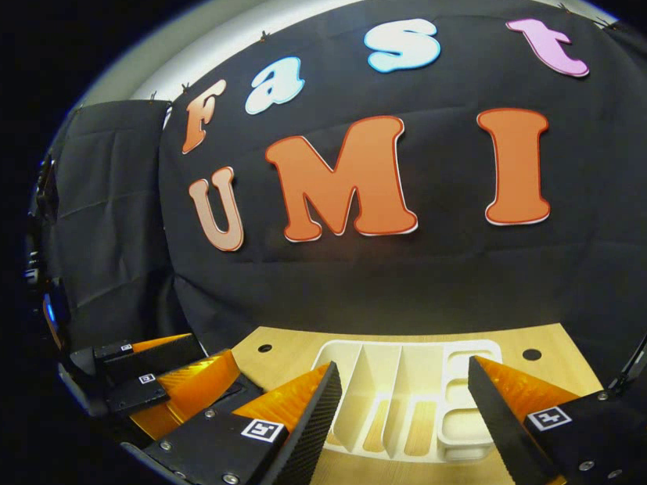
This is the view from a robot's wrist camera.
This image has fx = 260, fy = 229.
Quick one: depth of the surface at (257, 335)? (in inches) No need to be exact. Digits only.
37

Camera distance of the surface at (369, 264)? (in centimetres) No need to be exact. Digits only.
66

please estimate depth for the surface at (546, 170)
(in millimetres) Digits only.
367

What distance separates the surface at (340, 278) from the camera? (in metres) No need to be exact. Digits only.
0.72

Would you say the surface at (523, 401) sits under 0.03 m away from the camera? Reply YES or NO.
NO

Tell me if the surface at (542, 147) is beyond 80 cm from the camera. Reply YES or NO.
NO

